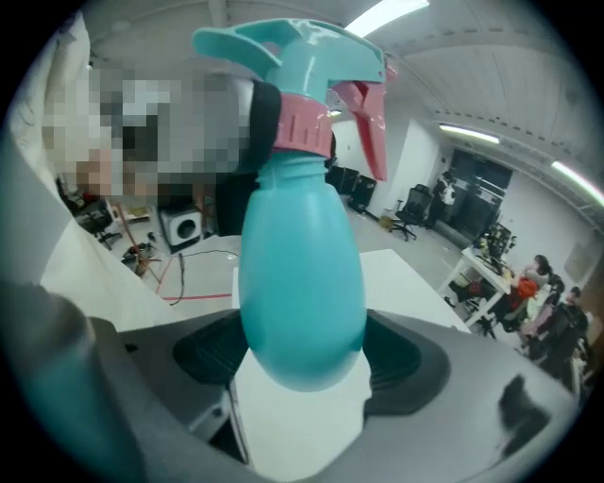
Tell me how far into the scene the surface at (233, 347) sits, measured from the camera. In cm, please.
6.3cm
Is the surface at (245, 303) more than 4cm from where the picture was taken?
yep
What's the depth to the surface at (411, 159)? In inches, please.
100.9in
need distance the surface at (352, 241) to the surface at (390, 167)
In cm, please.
376.5cm
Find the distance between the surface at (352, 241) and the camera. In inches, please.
2.6in
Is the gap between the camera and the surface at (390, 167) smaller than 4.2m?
yep
